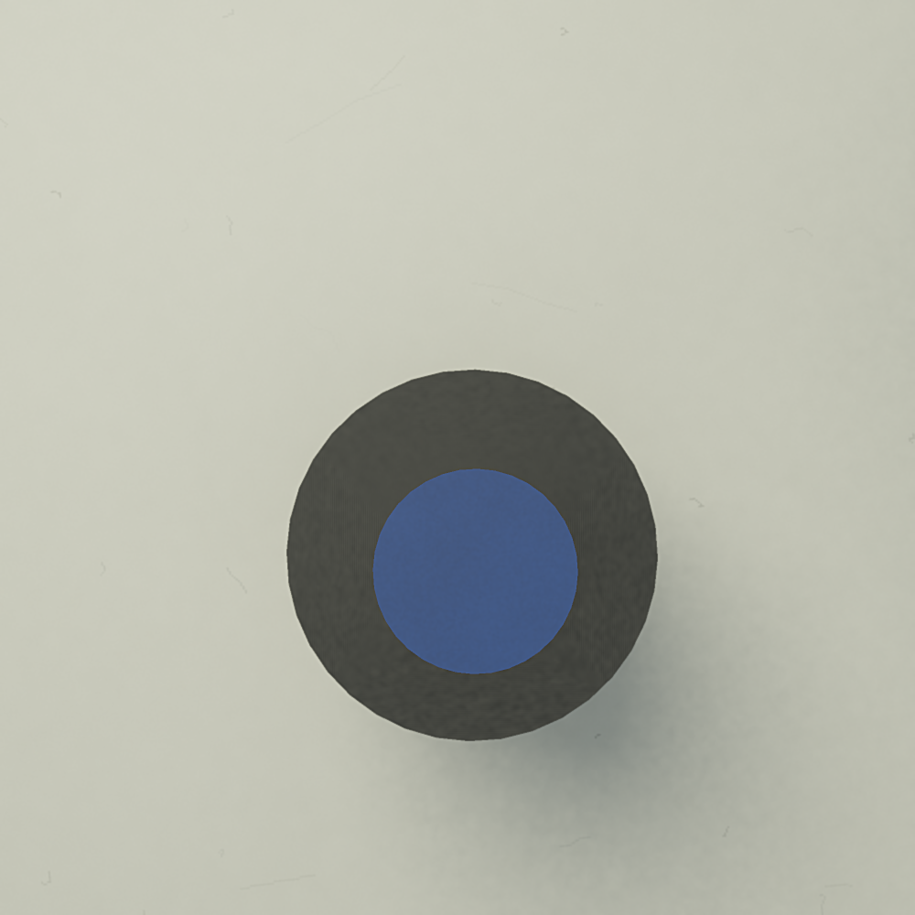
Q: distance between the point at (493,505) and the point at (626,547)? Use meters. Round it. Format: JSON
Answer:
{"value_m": 0.05}
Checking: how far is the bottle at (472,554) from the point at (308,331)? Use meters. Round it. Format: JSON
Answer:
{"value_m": 0.19}
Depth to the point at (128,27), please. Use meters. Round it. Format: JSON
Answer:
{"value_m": 0.42}
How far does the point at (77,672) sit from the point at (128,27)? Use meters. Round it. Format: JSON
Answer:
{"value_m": 0.17}
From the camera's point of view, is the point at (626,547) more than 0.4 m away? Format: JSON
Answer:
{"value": false}
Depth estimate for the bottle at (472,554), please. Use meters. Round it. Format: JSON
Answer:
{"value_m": 0.23}
